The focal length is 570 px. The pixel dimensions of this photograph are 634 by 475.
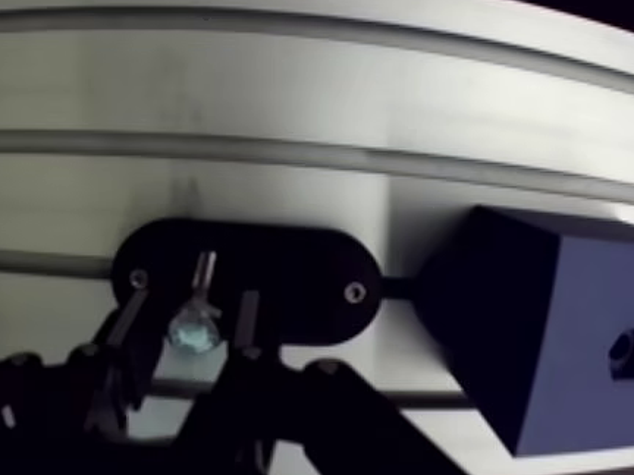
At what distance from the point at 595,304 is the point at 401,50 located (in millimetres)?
117

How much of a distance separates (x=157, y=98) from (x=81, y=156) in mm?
38

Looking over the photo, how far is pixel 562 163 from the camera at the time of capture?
0.221 meters

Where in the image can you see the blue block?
(545, 307)

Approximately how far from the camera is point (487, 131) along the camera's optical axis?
0.216m

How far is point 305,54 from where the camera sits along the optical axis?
20.5cm

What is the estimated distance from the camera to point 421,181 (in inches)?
8.59

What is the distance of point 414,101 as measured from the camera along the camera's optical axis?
212 millimetres

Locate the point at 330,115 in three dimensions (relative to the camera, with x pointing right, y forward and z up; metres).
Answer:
(0.005, 0.210, 0.046)

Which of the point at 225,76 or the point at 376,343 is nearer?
the point at 225,76

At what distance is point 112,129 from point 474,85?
14.3cm

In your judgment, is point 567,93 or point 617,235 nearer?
point 617,235

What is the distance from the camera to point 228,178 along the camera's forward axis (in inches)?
8.31

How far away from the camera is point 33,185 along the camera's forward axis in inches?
8.03

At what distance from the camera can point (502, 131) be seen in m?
0.217

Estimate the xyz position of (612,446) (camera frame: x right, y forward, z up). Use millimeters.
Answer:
(106, 170, -73)

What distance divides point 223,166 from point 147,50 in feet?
0.178

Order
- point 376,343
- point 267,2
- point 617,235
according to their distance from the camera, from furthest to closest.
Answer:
point 376,343 > point 267,2 > point 617,235
